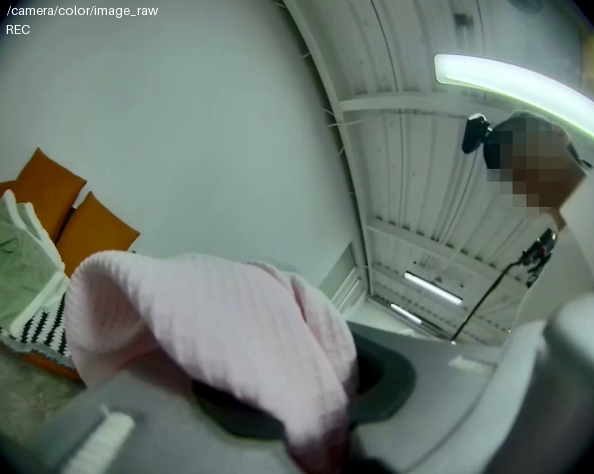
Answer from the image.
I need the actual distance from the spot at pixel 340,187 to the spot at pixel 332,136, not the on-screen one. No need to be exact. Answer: 2 feet.
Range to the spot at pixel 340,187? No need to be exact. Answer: 7 feet.
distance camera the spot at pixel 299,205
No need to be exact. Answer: 6 feet.
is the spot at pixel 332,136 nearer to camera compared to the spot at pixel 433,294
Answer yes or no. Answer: Yes.
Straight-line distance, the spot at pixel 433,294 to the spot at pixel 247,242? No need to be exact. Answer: 14 feet.
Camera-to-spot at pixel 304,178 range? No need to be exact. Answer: 5 feet.
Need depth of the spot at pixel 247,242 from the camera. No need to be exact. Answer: 5 feet.
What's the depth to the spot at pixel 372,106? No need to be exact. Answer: 4 feet.
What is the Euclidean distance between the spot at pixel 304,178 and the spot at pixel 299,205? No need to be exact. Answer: 1 foot.
